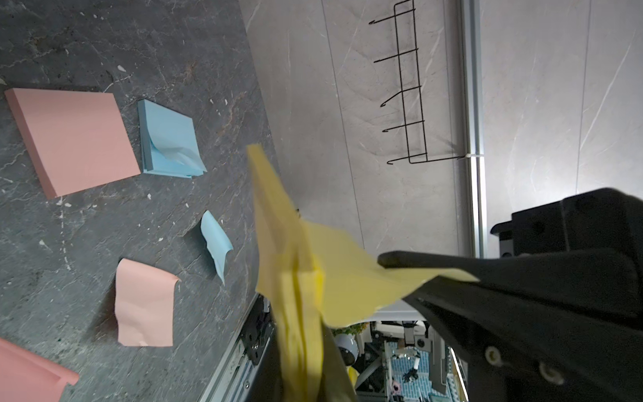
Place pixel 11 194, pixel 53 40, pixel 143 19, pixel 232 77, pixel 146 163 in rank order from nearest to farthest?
pixel 11 194, pixel 53 40, pixel 146 163, pixel 143 19, pixel 232 77

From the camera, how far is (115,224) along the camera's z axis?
0.767 ft

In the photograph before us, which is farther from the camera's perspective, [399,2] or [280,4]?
[280,4]

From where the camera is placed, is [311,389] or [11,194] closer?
[311,389]

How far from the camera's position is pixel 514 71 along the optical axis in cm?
58.1

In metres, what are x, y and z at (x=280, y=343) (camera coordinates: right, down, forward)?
(-0.012, 0.036, 0.072)

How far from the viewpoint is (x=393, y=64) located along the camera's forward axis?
0.614m

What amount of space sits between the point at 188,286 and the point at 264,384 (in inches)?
11.59

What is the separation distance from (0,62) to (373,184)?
2.209 ft

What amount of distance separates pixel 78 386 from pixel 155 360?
72 mm

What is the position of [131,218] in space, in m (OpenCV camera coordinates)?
(-0.193, 0.017, 0.250)

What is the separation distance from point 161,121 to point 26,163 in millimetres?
134

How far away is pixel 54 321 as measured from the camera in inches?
7.13

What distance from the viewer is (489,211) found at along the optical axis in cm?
69.4

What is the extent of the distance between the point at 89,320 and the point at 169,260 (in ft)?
0.307

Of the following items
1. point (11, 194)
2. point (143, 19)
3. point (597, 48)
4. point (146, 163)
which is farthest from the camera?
point (597, 48)

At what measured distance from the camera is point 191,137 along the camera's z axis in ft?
1.092

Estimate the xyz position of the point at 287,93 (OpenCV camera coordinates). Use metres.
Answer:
(-0.092, -0.265, 0.676)

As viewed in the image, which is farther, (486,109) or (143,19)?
(486,109)

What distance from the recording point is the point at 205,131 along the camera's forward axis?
0.388 metres

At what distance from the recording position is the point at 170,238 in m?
0.297

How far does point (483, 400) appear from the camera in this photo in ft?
0.400

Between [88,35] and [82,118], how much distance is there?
8.6cm
